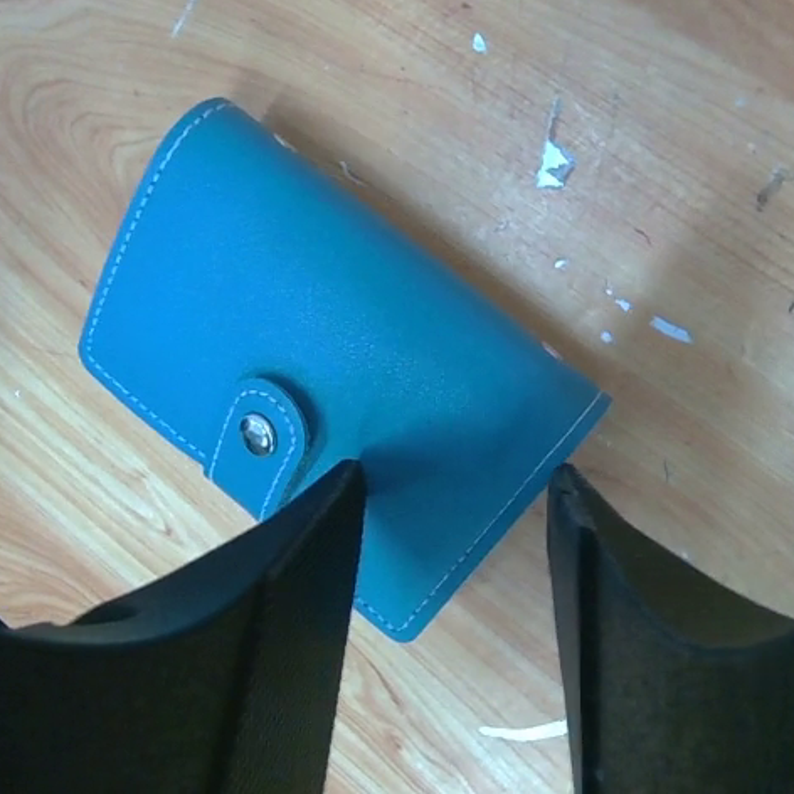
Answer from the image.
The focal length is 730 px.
**Question:** i wonder if the card holder near (291, 340) is wider than 3 cm
a) Yes b) No
**Answer:** a)

**Question:** Distance of the card holder near (291, 340) from the lens?
a) 6.6 cm b) 9.8 cm c) 14.6 cm d) 4.4 cm
**Answer:** c)

**Question:** What's the span of the card holder near (291, 340) along its longest direction?
a) 10.2 cm b) 22.1 cm
**Answer:** a)

